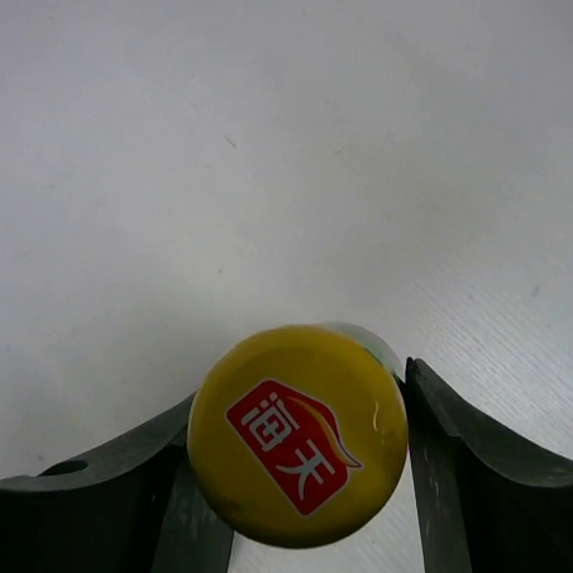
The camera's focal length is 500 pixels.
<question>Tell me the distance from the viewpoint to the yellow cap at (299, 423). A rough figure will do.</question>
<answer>Roughly 9 cm from the viewpoint.</answer>
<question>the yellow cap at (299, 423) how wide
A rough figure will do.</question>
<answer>Somewhere near 4 cm.</answer>
